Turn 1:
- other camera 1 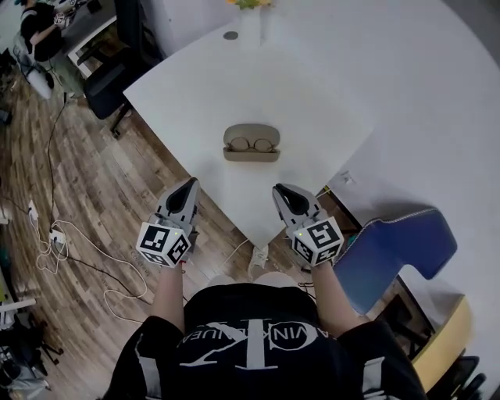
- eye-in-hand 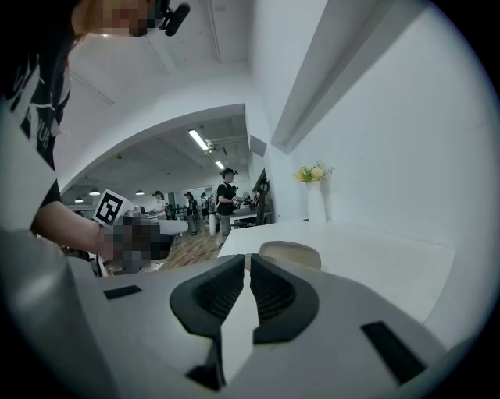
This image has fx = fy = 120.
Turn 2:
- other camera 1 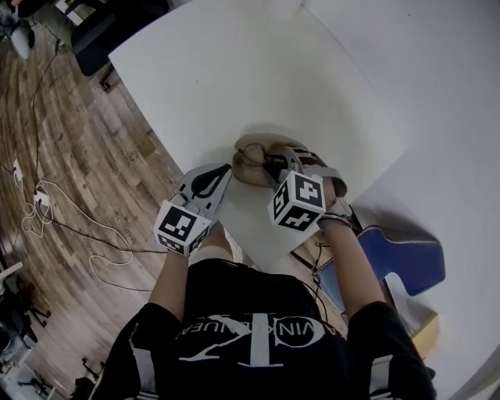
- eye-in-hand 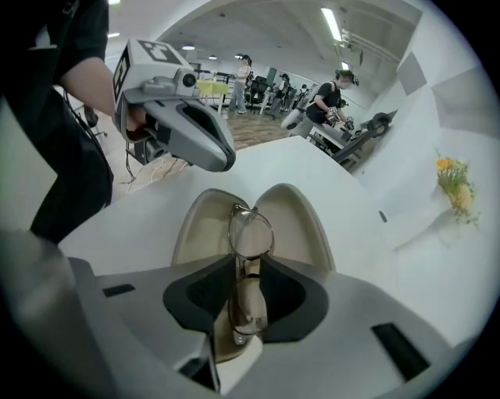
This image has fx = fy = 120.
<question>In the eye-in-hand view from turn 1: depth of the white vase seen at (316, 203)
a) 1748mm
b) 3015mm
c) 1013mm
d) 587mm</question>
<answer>d</answer>
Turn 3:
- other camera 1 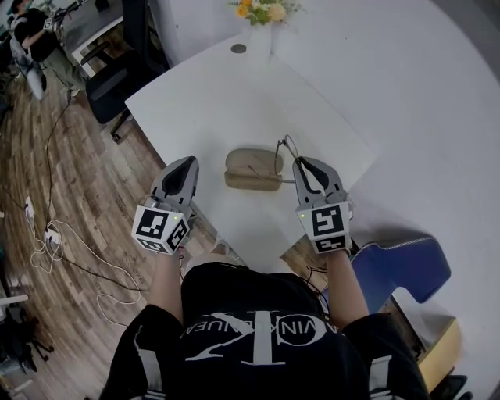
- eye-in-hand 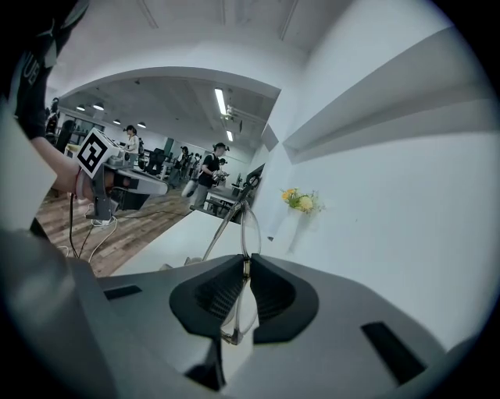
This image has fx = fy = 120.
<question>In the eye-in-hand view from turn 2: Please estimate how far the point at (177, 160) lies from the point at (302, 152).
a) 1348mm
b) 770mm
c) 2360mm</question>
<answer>a</answer>
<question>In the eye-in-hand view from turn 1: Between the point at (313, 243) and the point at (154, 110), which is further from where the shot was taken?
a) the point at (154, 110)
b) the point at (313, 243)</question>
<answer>a</answer>
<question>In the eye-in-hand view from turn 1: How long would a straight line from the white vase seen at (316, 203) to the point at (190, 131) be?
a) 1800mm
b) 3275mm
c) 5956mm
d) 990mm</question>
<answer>b</answer>
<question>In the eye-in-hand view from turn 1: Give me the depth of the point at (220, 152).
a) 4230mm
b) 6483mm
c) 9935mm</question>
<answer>a</answer>
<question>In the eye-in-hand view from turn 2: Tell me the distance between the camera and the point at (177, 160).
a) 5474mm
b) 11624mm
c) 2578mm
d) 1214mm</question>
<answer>d</answer>
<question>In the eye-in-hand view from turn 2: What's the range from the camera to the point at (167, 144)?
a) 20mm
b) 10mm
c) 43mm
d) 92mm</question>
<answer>d</answer>
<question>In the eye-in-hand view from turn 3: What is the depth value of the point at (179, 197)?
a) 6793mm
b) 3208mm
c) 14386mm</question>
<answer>b</answer>
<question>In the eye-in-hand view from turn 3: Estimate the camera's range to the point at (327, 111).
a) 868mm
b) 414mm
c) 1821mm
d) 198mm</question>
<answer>b</answer>
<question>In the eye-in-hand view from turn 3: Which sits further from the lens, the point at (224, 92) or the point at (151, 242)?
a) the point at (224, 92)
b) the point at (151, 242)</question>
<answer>a</answer>
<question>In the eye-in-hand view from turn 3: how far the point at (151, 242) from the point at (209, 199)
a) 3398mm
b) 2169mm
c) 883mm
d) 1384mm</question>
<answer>d</answer>
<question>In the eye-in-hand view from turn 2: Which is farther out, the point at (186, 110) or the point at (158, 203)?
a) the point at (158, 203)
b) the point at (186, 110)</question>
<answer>a</answer>
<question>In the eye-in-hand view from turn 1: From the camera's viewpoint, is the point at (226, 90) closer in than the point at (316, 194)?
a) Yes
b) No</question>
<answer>b</answer>
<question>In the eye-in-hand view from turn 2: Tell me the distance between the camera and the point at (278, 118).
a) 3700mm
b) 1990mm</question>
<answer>a</answer>
